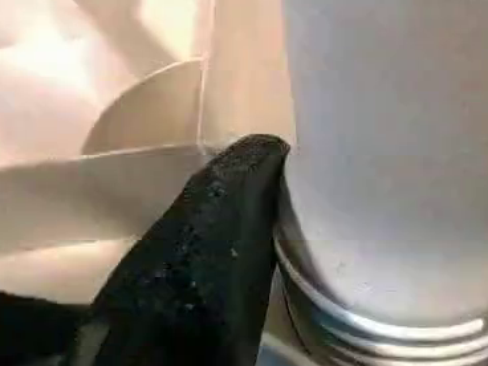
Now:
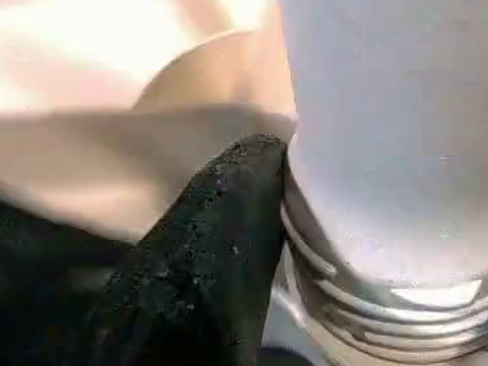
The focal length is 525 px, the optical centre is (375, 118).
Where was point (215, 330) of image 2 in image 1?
on the gripper
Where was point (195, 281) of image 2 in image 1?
on the gripper
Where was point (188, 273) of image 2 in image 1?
on the gripper
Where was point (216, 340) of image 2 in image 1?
on the gripper
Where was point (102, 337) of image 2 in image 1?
on the gripper
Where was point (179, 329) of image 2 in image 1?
on the gripper
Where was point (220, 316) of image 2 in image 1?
on the gripper
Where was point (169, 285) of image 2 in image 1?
on the gripper
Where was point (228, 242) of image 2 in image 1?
on the gripper
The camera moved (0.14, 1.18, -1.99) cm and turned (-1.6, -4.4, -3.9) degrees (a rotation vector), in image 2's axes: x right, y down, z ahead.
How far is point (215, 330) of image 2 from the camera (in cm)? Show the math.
Same point in image 1: it moves with the camera, so can't triangulate
Estimated depth ≈ 7.0 cm
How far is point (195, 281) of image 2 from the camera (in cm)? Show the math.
Same point in image 1: it moves with the camera, so can't triangulate
Estimated depth ≈ 6.7 cm
